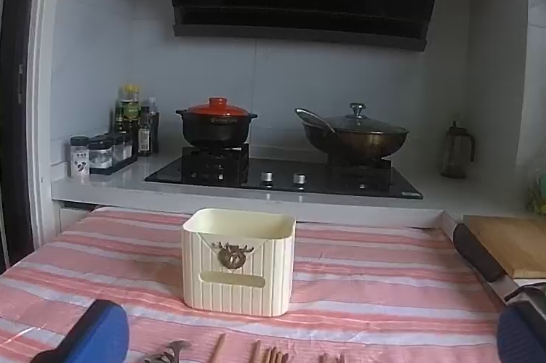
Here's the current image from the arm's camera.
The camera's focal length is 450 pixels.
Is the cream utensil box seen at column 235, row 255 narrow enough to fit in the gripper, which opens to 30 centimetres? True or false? True.
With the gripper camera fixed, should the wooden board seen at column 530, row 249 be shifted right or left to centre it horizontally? Left.
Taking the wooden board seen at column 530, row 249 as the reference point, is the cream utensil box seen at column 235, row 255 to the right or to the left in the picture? Left.
